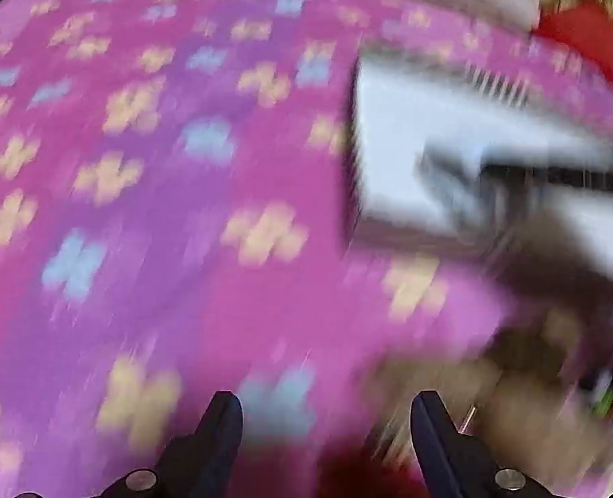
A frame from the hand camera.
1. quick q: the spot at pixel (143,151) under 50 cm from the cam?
Yes.
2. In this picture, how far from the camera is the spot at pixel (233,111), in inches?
11.9 in.
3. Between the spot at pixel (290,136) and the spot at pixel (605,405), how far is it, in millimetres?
273 mm.
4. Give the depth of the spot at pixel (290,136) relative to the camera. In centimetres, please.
29.2 cm.
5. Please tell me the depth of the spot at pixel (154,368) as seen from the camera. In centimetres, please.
17.6 cm.
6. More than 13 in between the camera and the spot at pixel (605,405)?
No.
